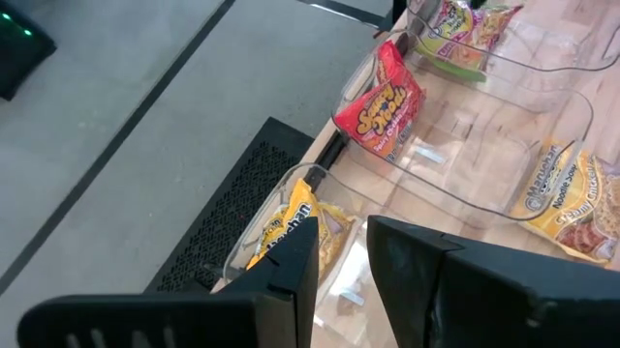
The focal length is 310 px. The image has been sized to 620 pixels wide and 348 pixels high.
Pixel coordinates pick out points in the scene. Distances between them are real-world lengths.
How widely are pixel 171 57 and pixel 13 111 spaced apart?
1018mm

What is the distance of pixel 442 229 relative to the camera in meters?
0.418

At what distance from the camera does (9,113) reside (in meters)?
1.844

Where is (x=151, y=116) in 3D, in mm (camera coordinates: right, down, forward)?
(-855, -321, 1654)

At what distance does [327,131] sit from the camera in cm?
48.8

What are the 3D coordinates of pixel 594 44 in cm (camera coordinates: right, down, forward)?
(43.0, -20.2, 47.4)

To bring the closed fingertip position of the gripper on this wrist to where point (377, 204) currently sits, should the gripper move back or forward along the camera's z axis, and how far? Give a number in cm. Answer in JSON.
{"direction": "forward", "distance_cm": 33.6}

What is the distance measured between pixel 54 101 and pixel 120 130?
555 millimetres

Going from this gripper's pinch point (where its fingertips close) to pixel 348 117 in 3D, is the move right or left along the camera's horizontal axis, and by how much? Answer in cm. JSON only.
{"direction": "right", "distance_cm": 3.4}

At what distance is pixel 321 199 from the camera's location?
1.514 ft

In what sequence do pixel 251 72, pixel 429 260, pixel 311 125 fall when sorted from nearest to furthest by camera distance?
pixel 429 260
pixel 311 125
pixel 251 72

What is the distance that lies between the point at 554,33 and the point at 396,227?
598 millimetres

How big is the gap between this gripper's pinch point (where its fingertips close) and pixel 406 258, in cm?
3.7

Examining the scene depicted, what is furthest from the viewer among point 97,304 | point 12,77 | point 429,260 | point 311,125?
point 12,77

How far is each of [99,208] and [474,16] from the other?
5.524 feet

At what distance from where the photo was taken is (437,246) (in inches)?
2.59

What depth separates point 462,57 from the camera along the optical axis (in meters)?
0.467

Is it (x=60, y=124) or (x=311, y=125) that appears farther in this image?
(x=60, y=124)

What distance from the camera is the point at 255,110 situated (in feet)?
5.083

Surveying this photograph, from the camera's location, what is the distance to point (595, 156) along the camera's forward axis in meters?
0.384

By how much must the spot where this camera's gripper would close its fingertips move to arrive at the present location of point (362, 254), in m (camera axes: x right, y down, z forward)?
(0.057, 0.086, 0.313)

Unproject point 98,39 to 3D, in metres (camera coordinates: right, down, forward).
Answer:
(-1.353, -0.871, 1.956)

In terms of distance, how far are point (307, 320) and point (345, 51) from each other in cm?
165.4

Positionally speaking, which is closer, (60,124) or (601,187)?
(601,187)

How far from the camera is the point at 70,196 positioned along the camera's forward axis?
1549 mm

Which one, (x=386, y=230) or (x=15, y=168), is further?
(x=15, y=168)

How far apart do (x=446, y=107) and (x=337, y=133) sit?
171 millimetres
